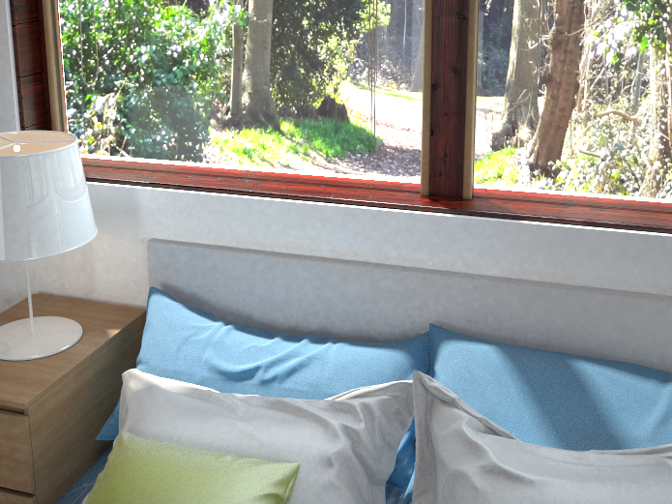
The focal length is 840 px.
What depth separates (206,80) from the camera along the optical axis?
2561 mm

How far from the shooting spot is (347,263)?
2428 millimetres

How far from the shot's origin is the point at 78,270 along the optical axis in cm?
277

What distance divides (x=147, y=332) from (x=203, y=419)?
0.45 meters

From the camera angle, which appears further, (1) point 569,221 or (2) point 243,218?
(2) point 243,218

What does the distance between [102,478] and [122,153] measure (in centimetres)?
113

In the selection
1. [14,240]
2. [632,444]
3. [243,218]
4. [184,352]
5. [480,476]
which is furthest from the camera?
[243,218]

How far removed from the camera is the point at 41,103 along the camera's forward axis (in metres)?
2.74

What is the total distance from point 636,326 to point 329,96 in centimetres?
105

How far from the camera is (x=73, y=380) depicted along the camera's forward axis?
2.35 m

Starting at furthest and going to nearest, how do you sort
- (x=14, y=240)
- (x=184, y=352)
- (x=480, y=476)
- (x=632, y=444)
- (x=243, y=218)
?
(x=243, y=218) > (x=184, y=352) > (x=14, y=240) > (x=632, y=444) > (x=480, y=476)

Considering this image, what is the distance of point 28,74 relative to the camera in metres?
2.66

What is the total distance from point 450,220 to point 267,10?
32.1 inches

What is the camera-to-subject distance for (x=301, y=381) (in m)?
2.27

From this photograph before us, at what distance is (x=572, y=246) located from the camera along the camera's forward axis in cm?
225

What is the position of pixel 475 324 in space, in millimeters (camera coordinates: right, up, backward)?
(380, -194, -2362)

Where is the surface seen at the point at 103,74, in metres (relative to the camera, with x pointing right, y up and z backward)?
(-0.75, 0.57, -2.66)

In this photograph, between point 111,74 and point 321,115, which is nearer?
point 321,115

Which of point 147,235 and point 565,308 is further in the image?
point 147,235

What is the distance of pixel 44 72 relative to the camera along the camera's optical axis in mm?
2719

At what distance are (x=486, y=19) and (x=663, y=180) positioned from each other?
25.0 inches

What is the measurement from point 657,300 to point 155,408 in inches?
51.0

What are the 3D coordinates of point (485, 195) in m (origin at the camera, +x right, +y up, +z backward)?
(0.43, 0.16, -2.42)
